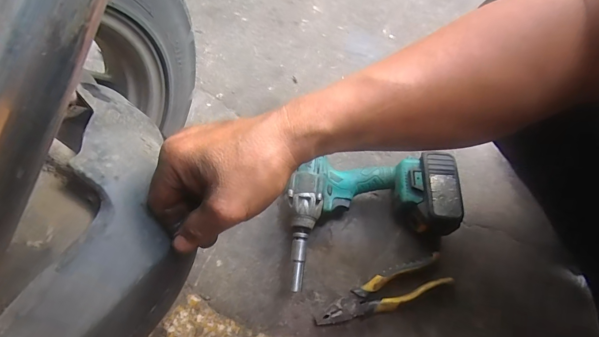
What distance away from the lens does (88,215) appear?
0.767 feet

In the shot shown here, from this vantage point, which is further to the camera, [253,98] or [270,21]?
[270,21]

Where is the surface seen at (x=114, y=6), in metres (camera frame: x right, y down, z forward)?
(-0.161, -0.141, 0.298)

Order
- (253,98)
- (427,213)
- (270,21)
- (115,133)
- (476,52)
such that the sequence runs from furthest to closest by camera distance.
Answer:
(270,21) > (253,98) > (427,213) > (115,133) > (476,52)

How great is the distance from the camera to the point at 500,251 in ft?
1.679

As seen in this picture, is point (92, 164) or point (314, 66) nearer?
point (92, 164)

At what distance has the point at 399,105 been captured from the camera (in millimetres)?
229

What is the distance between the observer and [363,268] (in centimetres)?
49.7

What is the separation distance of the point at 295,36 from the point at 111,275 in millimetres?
568

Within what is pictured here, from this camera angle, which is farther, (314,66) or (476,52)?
(314,66)

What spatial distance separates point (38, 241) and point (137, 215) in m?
0.057

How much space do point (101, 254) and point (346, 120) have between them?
0.591 ft

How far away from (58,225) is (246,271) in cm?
30.4

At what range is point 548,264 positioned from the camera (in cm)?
50.7

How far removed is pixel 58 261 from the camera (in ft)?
0.679

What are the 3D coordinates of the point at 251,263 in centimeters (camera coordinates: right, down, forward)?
(-7.0, 13.7, 49.7)

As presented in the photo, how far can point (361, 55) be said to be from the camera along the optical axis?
2.214 ft

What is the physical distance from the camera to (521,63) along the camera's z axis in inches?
8.50

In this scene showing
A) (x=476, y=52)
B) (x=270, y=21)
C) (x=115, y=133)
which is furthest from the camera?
(x=270, y=21)

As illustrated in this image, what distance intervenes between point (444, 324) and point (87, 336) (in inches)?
17.16

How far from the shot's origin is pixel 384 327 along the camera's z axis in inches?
18.45

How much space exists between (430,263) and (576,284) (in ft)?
0.716

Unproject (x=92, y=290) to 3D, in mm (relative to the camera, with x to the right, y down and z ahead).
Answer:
(-128, 76, 212)
